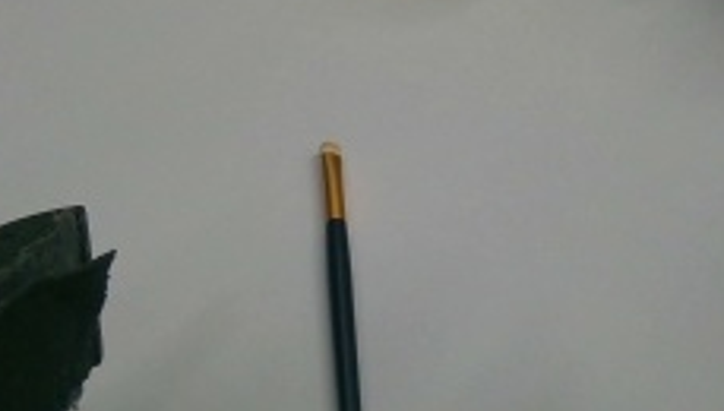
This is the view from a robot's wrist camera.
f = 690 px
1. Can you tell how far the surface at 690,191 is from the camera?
The depth is 27 cm.
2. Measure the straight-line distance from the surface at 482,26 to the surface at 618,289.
About 17 cm, straight-line.
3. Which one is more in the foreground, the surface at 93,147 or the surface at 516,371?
The surface at 516,371, it seems.
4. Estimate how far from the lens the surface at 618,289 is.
Depth: 24 cm.
